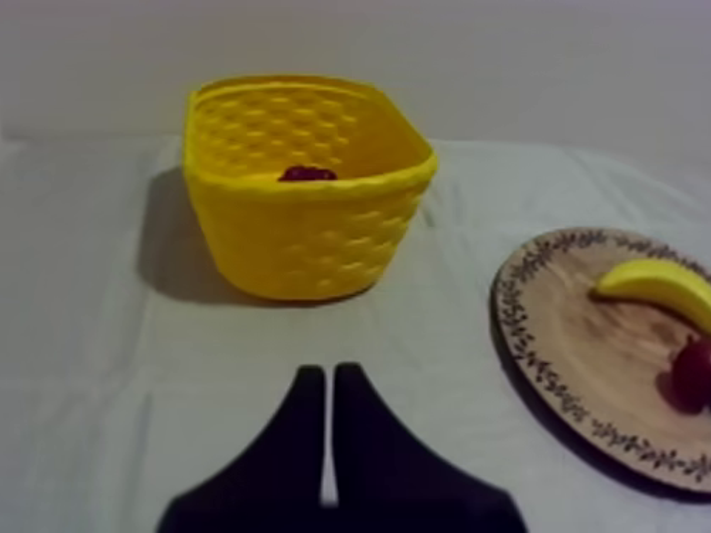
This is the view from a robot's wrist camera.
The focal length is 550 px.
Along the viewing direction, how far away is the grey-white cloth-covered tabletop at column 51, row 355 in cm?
35.5 centimetres.
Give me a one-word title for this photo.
Fruit
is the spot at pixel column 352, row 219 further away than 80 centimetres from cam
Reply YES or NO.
NO.
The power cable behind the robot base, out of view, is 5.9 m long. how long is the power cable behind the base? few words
5.9 m long
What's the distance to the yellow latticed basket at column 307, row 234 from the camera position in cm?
37.9 centimetres.
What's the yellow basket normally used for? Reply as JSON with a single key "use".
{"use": "holding or carrying items"}
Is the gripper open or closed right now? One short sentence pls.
The gripper is closed, or very nearly so, with just a thin gap between the fingers.
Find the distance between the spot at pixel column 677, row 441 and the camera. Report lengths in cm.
34.4 centimetres.
